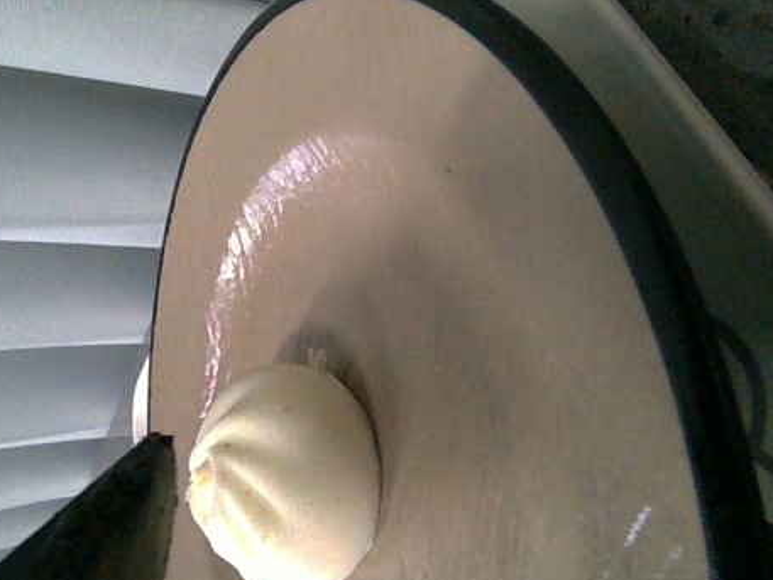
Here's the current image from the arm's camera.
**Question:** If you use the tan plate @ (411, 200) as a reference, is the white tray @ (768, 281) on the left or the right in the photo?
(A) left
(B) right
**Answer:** (B) right

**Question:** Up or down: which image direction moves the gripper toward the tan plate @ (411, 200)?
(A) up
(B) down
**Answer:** (A) up

